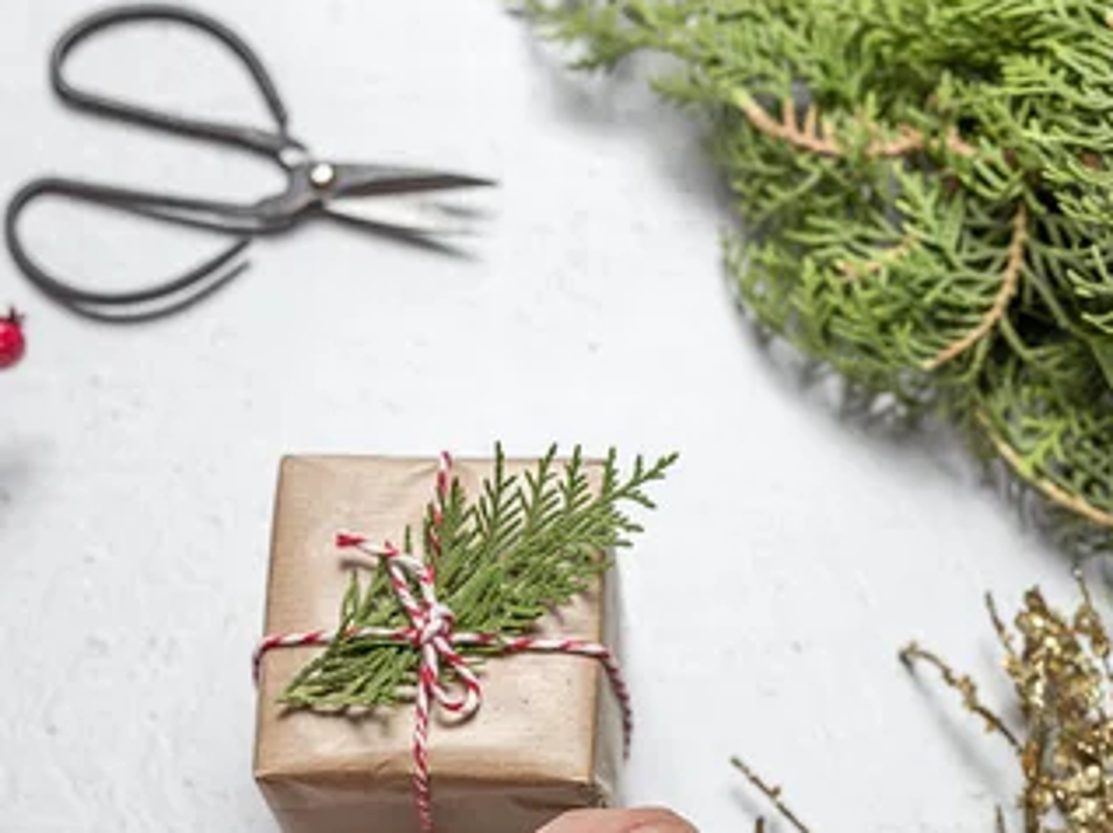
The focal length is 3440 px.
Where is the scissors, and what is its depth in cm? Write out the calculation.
Pixel: (218, 215)
Opposite edges: (22, 187), (488, 187)
Apparent size = 488 - 22 = 466 px
Real size ≈ 12.2 cm
Distance = focal length · real size / apparent size = 3440 · 12.2 / 466 = 90.1 cm
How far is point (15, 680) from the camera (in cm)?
88.9
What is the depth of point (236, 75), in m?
0.913
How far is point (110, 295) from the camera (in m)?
0.903
